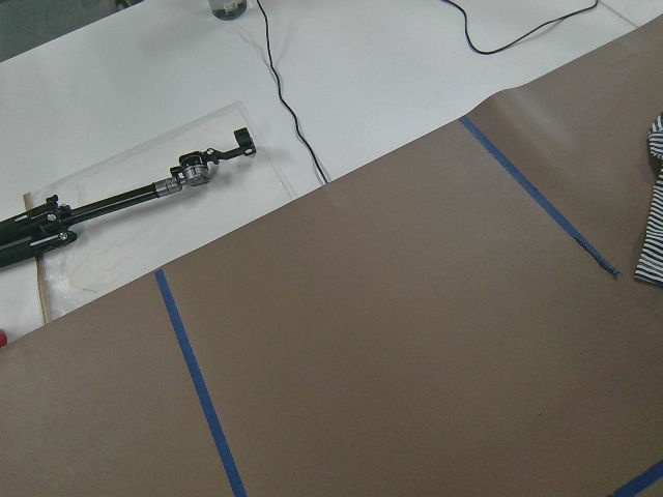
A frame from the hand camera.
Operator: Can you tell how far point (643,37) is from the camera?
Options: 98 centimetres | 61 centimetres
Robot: 61 centimetres
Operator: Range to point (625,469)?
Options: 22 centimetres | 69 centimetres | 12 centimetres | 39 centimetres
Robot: 39 centimetres
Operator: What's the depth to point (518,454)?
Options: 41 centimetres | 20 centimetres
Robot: 41 centimetres
